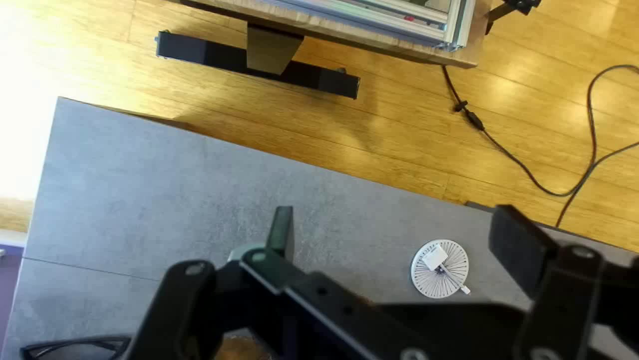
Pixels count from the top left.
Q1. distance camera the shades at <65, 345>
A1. Roughly 51.4 cm.

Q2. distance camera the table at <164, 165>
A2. Roughly 51.8 cm.

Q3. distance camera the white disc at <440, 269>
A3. Roughly 62.4 cm.

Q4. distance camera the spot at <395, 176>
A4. Roughly 144.5 cm.

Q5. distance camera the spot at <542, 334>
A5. Roughly 7.5 cm.

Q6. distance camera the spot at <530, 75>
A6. Roughly 149.5 cm.

